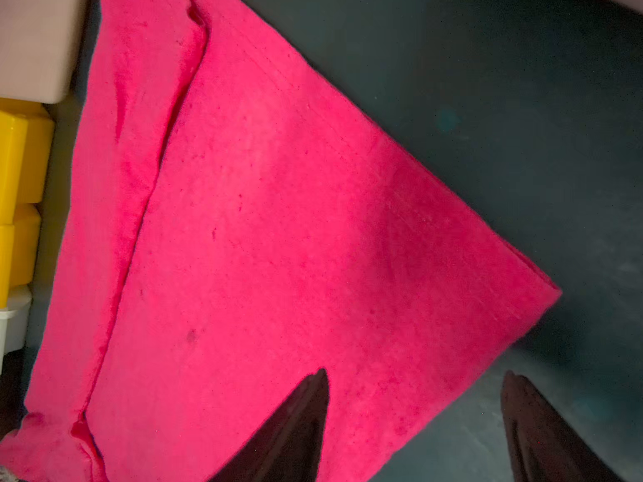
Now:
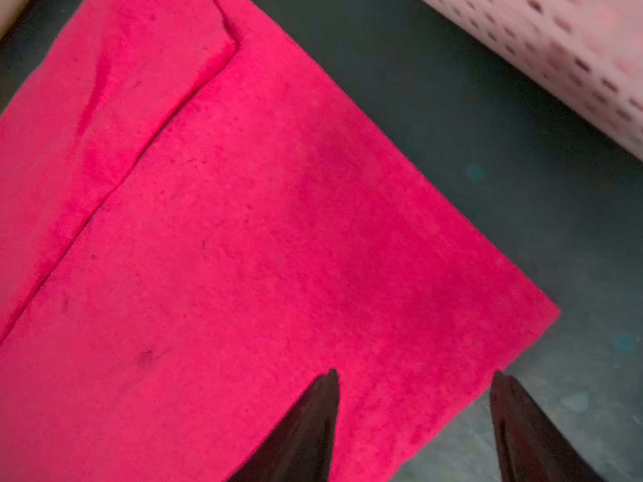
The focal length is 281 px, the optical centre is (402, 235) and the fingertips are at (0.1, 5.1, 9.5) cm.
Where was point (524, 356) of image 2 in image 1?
[516, 347]
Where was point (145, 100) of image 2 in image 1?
[151, 106]
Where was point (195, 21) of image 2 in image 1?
[173, 16]
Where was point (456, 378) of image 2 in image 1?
[437, 370]
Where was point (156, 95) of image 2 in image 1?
[156, 100]
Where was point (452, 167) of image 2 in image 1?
[420, 118]
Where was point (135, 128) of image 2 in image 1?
[149, 134]
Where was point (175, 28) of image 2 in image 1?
[162, 29]
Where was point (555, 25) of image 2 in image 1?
out of view
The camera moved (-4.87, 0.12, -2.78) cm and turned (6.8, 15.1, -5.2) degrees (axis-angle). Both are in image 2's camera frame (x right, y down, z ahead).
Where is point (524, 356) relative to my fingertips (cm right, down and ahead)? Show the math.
Match in image 1: (516, 347)
Lens distortion: small
Corrected for the turn = (516, 347) rotated by (-6.8, -15.1, 5.2) degrees = (429, 386)
Parallax in x = 429 - 524 = -95 px
Pixels from centre = 429 - 402 = 27 px
Depth = (focal length * move right - pixels from centre * move ahead) / parallax = (281 * (-4.87) - 27 * (-2.78)) / (-95) = (-1368.47 - (-75.06)) / (-95) = -1293.41 / (-95) = 13.6 cm
Right of the camera: about 5.9 cm
Down from the camera: about 5.5 cm
From the fingertips = (right, down, depth) - fingertips = (5.9, 5.5, 13.6) - (0.1, 5.1, 9.5) = (5.8, 0.4, 4.1) cm
Between the fingers? no
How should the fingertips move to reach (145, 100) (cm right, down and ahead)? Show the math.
Match in image 1: (151, 106)
Lens distortion: small
Corrected for the turn = (151, 106) rotated by (-6.8, -15.1, 5.2) degrees = (15, 78)
Parallax in x = 15 - 145 = -130 px
Pixels from centre = 15 - 402 = -387 px
Depth = (focal length * move right - pixels from centre * move ahead) / parallax = (281 * (-4.87) - (-387) * (-2.78)) / (-130) = (-1368.47 - 1075.86) / (-130) = -2444.33 / (-130) = 18.8 cm
Right of the camera: about -17.3 cm
Down from the camera: about -8.5 cm
From the fingertips = (right, down, depth) - fingertips = (-17.3, -8.5, 18.8) - (0.1, 5.1, 9.5) = (-17.4, -13.6, 9.3) cm
Between the fingers? no
